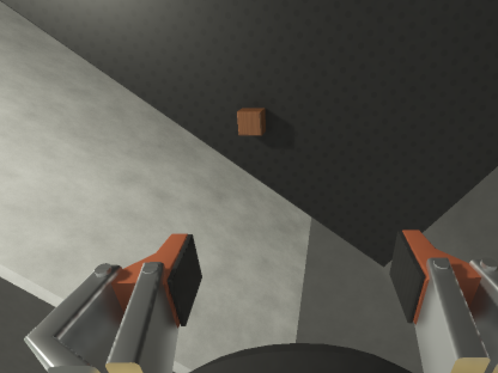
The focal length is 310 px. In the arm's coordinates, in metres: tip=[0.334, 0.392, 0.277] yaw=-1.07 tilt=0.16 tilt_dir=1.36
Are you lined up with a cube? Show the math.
Cube: pixel (251, 121)
Spot straight below the gripper: (319, 123)
Error right in the picture ~ -0.070 m
Error up in the picture ~ 0.007 m
Picture right, in the arm's axes = (cos(yaw), sin(yaw)) = (cos(-1.07), sin(-1.07)) = (0.480, -0.877)
Picture up, in the arm's axes = (-sin(yaw), cos(yaw)) = (0.877, 0.480)
Move = error right * picture right + error up * picture up = -0.070 * (0.480, -0.877) + 0.007 * (0.877, 0.480) = (-0.027, 0.065) m
Target = tip + move = (0.334, 0.392) + (-0.027, 0.065) = (0.307, 0.457) m
Length of the move = sqrt((-0.027)**2 + 0.065**2) = 0.070 m
Lined up (within 0.02 m)? 0.070 >= 0.02, so no
